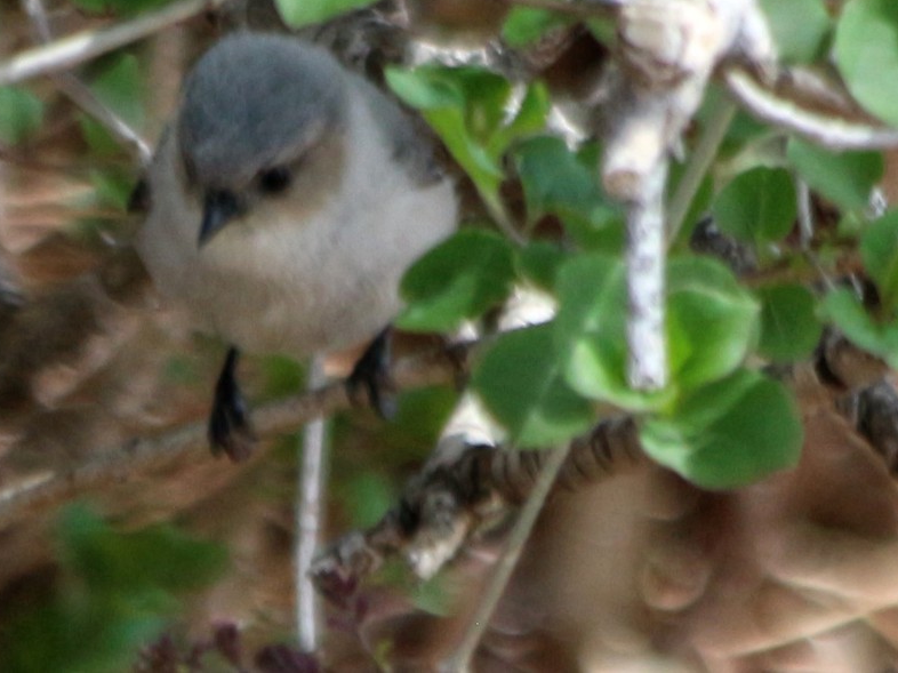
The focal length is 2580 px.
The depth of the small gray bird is 0.349 m.
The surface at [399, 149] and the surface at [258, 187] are 0.024 m apart.
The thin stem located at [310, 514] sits 0.342 m from the camera.
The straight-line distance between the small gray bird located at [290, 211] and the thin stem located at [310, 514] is 0.041 m.
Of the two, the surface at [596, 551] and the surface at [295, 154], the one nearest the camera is the surface at [295, 154].
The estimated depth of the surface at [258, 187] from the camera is 0.345 m.
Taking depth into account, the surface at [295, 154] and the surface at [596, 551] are 0.137 m apart.
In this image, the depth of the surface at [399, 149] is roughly 0.357 m.
